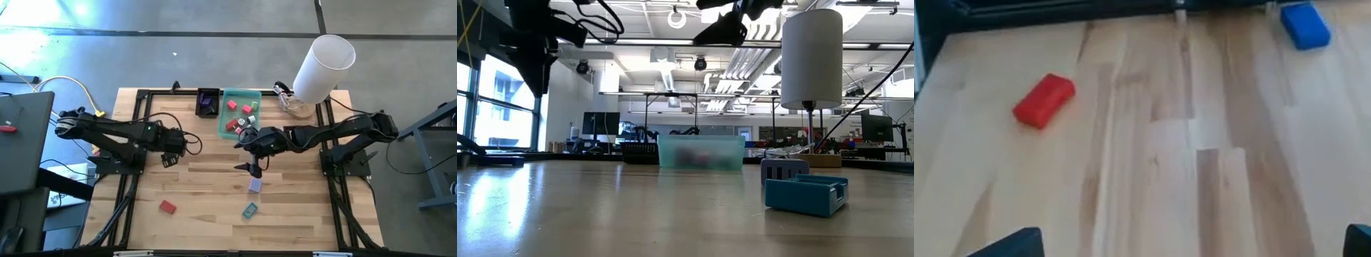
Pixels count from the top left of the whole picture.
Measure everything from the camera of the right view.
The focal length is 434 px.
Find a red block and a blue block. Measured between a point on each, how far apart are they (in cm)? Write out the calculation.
Red block: at (1045, 102), depth: about 43.9 cm
Blue block: at (1305, 25), depth: about 46.8 cm
Gap across the image: about 28.7 cm
Depth gap = 46.8 - 43.9 = 2.9 cm
Distance = sqrt(gap across the image^2 + depth gap^2) = sqrt(28.7^2 + 2.9^2) = 28.8 cm
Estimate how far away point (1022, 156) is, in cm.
42.0
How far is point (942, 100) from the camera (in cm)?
48.4
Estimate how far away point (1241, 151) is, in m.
0.395
